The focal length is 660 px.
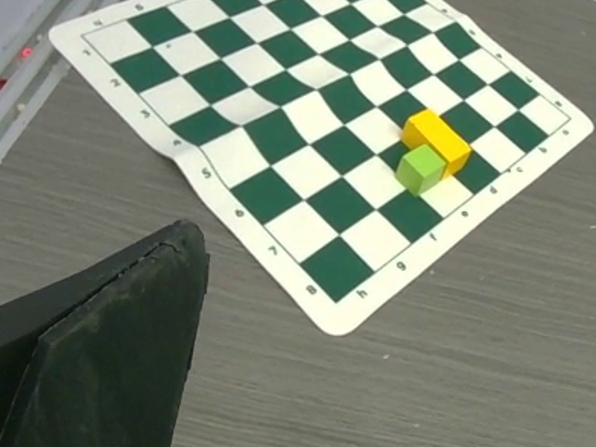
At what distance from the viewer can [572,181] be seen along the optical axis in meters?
0.523

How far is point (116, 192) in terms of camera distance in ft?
1.513

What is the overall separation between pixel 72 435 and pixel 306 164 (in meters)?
0.400

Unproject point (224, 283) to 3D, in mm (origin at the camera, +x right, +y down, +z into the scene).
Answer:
(-44, 37, 434)

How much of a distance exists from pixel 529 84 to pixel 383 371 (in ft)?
1.064

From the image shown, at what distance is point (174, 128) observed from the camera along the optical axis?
49.6 cm

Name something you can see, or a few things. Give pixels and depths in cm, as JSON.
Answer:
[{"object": "chessboard", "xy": [313, 108], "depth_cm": 52.5}]

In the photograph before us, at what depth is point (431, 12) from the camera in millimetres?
620

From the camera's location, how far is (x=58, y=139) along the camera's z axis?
479mm

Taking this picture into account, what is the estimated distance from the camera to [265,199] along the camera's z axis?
1.545 feet

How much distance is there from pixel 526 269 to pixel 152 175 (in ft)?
0.895

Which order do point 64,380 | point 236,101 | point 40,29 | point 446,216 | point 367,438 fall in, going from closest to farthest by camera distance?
point 64,380 → point 367,438 → point 446,216 → point 236,101 → point 40,29

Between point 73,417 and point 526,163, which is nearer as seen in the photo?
point 73,417

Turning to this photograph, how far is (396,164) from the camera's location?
1.656 ft

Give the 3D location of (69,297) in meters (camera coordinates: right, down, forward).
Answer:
(-0.035, 0.011, 0.111)

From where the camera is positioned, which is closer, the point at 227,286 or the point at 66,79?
the point at 227,286

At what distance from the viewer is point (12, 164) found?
46.3cm

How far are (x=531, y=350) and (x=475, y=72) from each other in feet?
0.891
